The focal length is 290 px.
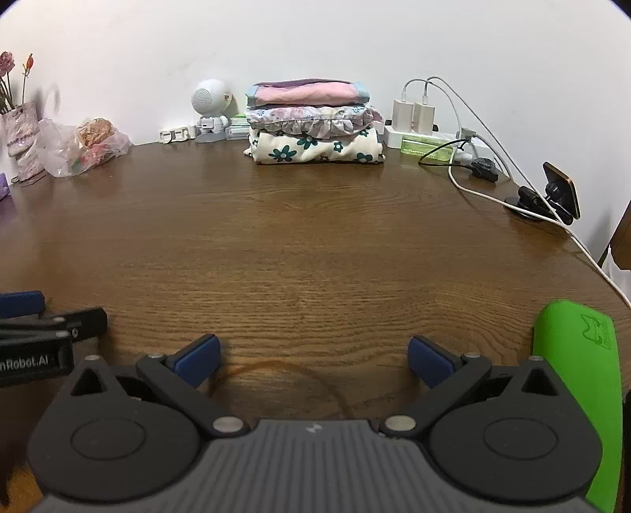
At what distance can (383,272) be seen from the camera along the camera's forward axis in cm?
21.6

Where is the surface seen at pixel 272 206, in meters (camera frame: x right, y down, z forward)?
(-0.046, -0.065, 0.296)

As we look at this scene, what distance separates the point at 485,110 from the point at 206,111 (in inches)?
22.95

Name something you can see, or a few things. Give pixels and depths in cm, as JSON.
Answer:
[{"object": "broad brown wood-grain tabletop", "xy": [316, 237], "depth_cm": 25.2}]

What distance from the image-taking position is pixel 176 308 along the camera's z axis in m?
0.18

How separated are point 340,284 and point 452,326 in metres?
0.08

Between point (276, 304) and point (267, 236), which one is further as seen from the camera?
point (267, 236)

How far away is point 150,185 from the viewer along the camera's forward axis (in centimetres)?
35.6

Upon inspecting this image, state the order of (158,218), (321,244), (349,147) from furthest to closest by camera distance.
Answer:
1. (349,147)
2. (158,218)
3. (321,244)

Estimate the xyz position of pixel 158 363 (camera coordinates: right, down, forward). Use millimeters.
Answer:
(-49, 29, 79)

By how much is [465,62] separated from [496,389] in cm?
63.9

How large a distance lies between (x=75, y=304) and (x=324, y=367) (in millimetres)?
200

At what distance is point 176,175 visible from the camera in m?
0.39

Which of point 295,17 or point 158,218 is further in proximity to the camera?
point 295,17

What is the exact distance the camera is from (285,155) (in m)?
0.38

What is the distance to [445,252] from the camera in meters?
0.24

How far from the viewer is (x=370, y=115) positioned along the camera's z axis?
36.0cm

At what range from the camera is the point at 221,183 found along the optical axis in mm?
349
